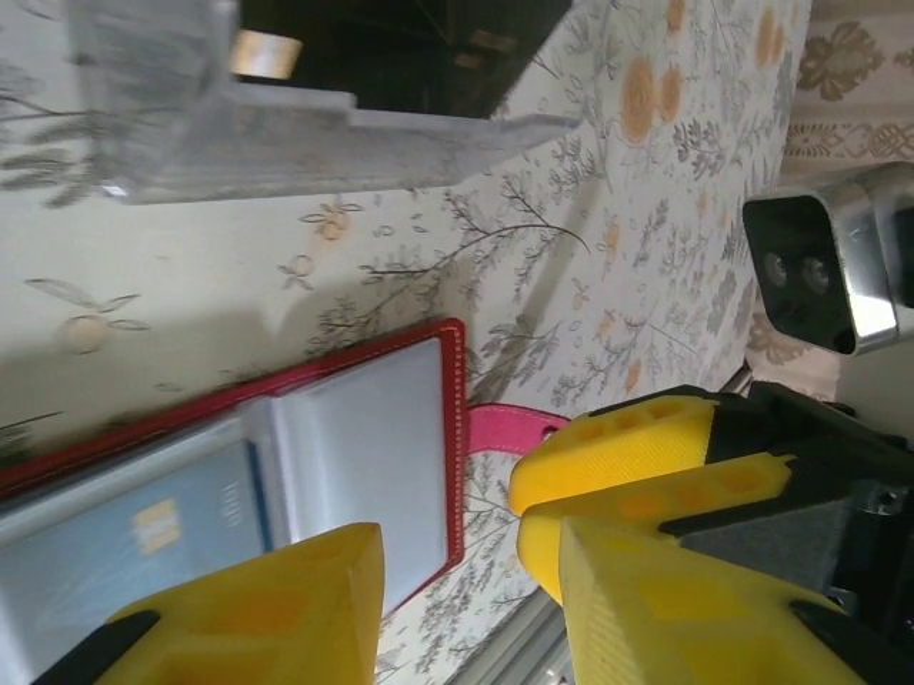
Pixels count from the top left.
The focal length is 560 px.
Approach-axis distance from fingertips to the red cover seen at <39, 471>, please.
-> 0.016 m
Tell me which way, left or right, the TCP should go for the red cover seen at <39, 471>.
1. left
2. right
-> 1
